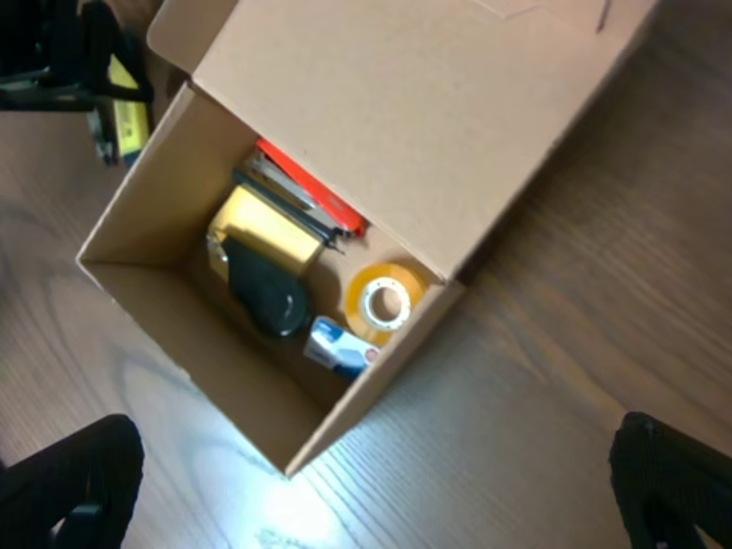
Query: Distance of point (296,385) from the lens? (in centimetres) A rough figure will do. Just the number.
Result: 36
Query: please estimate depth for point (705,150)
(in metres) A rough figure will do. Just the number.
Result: 0.30
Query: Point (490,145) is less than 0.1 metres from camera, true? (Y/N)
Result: N
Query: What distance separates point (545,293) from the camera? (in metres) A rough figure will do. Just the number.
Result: 0.32
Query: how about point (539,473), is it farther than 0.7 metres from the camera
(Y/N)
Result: N
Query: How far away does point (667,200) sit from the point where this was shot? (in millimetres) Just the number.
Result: 301
